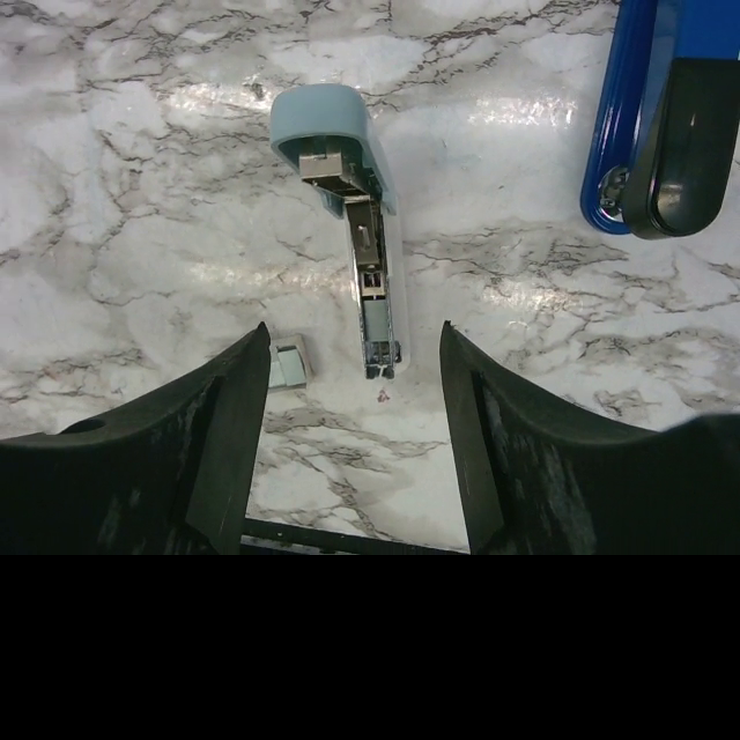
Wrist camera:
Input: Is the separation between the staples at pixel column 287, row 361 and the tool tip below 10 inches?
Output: Yep.
